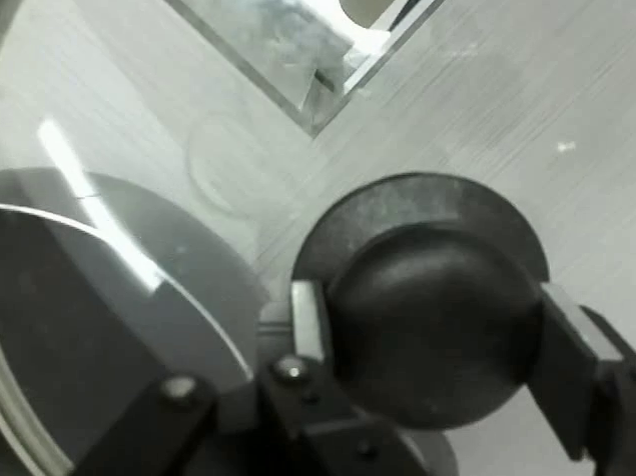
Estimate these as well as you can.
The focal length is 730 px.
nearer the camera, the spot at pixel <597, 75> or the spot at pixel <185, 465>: the spot at pixel <185, 465>
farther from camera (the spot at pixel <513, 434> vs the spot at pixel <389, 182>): the spot at pixel <513, 434>
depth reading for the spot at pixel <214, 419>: 4.4 inches
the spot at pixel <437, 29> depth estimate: 14.0 inches
